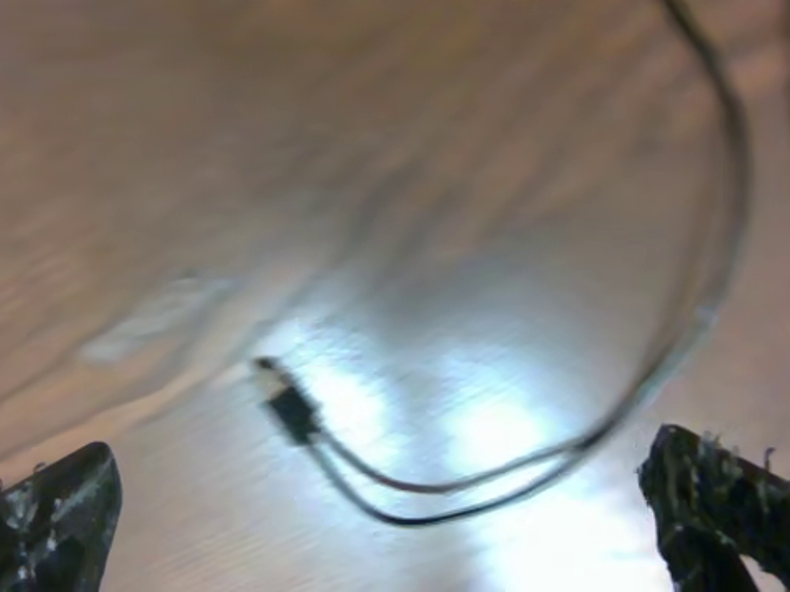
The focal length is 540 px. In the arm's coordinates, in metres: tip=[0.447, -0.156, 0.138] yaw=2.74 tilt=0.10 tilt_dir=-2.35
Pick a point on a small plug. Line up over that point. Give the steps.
Small plug: pixel (287, 403)
Where the gripper would land: (358, 262)
Offset right in the image ~ -0.034 m
Offset up in the image ~ -0.073 m
Image right, in the arm's axes = (cos(yaw), sin(yaw)) = (cos(2.74), sin(2.74)) = (-0.920, 0.391)
Image up, in the arm's axes = (-sin(yaw), cos(yaw)) = (-0.391, -0.920)
Move = offset right * image right + offset up * image up = -0.034 * (-0.920, 0.391) + (-0.073) * (-0.391, -0.920) = (0.060, 0.054) m
New position = tip + move = (0.447, -0.156) + (0.060, 0.054) = (0.507, -0.102) m
Distance to move = sqrt(0.060**2 + 0.054**2) = 0.081 m
Lined up before moving (within 0.02 m)? 0.081 >= 0.02, so no
